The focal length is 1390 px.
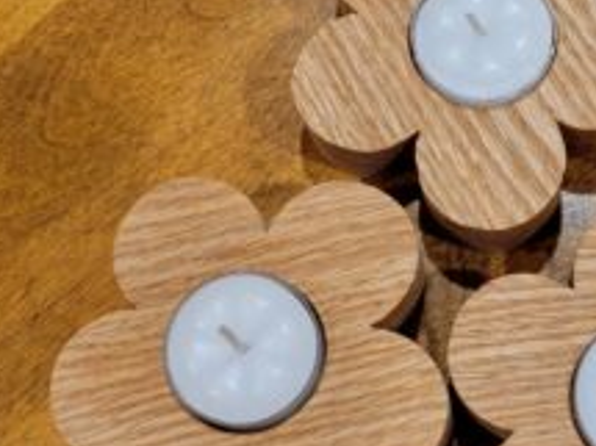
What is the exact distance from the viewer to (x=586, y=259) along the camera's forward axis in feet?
1.47

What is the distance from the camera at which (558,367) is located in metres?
0.44

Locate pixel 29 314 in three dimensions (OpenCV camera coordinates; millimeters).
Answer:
(-95, 33, 518)

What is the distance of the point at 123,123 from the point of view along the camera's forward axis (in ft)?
1.76

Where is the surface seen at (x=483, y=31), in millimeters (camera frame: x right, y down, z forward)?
(63, -65, 470)

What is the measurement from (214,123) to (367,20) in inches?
3.1

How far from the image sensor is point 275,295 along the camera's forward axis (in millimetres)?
453

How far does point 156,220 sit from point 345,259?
64 millimetres

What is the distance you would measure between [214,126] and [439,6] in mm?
103

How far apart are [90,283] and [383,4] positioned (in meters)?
0.15

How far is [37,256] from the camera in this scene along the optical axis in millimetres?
524

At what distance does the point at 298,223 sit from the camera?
46 cm

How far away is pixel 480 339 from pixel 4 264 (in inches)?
7.2

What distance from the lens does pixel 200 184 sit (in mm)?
473

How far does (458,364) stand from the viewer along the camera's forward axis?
0.45 metres

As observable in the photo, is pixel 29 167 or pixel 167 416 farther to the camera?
pixel 29 167

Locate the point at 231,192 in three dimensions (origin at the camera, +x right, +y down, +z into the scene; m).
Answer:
(-0.02, -0.01, 0.47)

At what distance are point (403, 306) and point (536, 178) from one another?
6 centimetres

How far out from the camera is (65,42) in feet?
1.80

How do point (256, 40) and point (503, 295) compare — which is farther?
point (256, 40)

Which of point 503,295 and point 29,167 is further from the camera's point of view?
point 29,167
